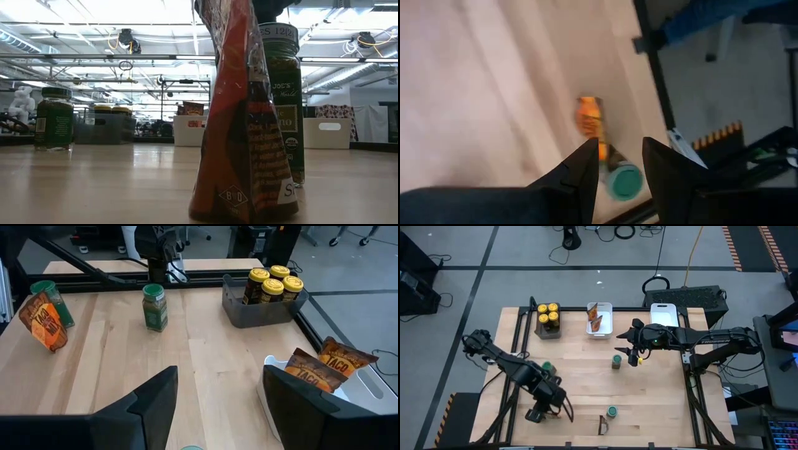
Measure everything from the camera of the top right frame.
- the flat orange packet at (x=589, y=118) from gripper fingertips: 5.5 inches
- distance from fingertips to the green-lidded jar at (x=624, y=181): 4.9 inches
